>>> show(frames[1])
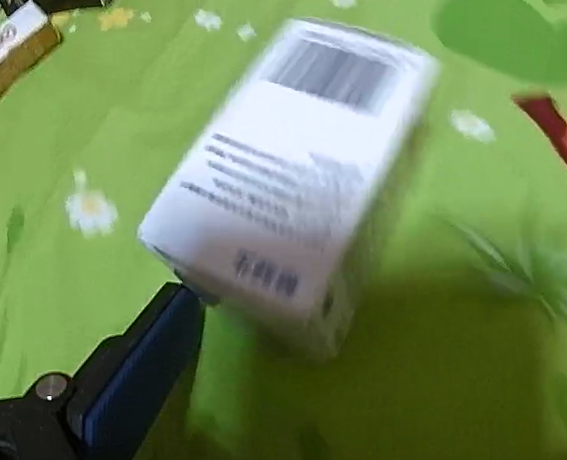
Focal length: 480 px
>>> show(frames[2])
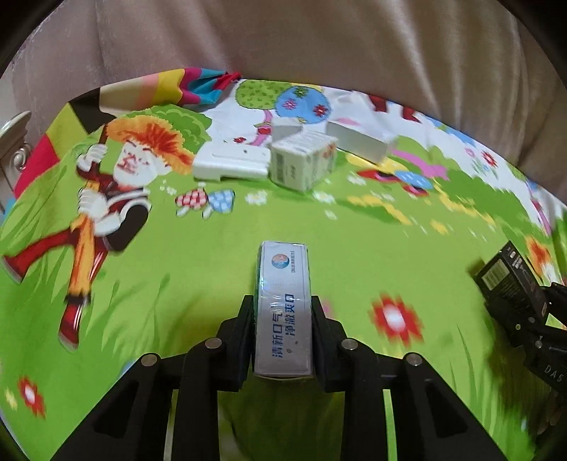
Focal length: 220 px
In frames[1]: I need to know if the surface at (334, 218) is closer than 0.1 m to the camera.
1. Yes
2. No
1
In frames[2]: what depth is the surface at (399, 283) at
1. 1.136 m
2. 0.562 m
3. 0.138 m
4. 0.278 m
3
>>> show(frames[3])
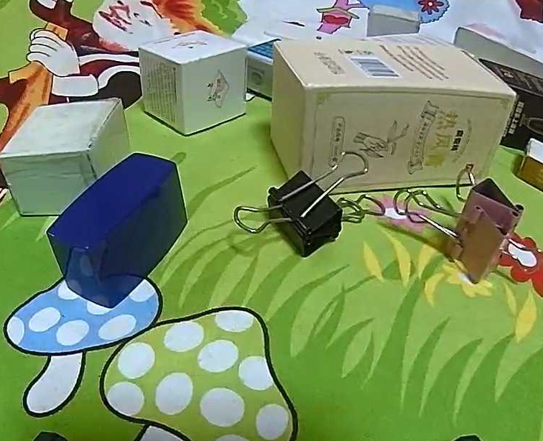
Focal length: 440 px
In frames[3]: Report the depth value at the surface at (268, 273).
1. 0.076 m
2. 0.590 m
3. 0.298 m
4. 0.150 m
4
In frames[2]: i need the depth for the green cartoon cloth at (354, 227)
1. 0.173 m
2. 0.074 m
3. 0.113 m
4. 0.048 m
1
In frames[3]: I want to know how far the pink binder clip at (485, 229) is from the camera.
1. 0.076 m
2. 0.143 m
2
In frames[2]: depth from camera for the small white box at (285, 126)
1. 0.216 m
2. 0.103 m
1
